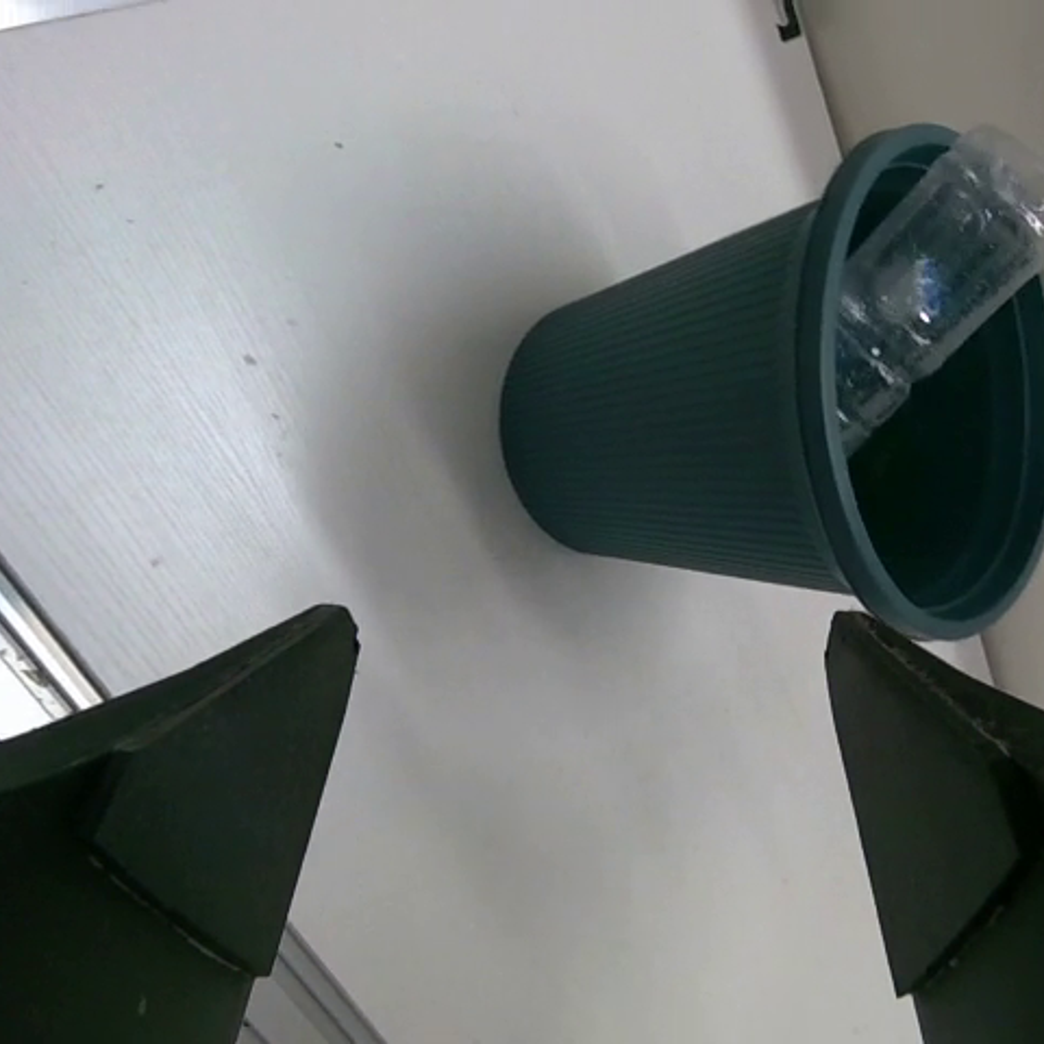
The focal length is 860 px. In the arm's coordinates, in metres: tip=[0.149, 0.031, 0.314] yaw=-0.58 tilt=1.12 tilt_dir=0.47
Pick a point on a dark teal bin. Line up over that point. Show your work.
Dark teal bin: at (668, 403)
Where the gripper would land: (106, 573)
Gap right in the picture ≈ 0.187 m
Gap up in the picture ≈ 0.076 m
Picture right, in the arm's axes = (cos(yaw), sin(yaw)) = (cos(-0.58), sin(-0.58)) = (0.836, -0.548)
Picture up, in the arm's axes = (-sin(yaw), cos(yaw)) = (0.548, 0.836)
Move = gap right × picture right + gap up × picture up = 0.187 × (0.836, -0.548) + 0.076 × (0.548, 0.836) = (0.198, -0.039) m
New position = tip + move = (0.149, 0.031) + (0.198, -0.039) = (0.347, -0.008) m
Length of the move = √(0.198² + (-0.039)²) = 0.202 m
Lined up before the move (within 0.02 m)? 0.202 ≥ 0.02, so no
